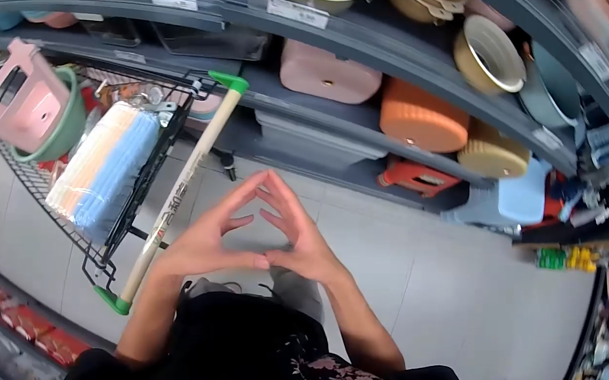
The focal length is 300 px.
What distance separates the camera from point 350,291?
39.0 cm

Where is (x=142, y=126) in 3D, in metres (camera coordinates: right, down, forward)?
(-0.387, -0.149, 0.629)

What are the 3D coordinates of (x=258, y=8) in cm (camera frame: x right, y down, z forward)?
(-7.3, -31.3, 44.6)

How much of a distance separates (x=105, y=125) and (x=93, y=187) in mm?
163

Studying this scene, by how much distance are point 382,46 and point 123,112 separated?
606 millimetres

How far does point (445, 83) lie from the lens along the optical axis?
1.704ft

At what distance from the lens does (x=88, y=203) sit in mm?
501

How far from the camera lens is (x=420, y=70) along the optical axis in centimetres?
50.4

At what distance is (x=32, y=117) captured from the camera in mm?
621

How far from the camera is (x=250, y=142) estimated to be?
1329 millimetres

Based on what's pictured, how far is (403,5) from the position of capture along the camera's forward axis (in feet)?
1.56

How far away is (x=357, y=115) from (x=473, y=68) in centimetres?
42.8

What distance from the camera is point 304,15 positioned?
44.2cm

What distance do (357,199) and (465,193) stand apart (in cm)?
54.5

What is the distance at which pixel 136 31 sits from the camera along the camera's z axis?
0.69 m

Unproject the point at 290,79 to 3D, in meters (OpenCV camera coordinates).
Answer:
(-0.036, -0.301, 0.774)

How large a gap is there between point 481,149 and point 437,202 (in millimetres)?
650
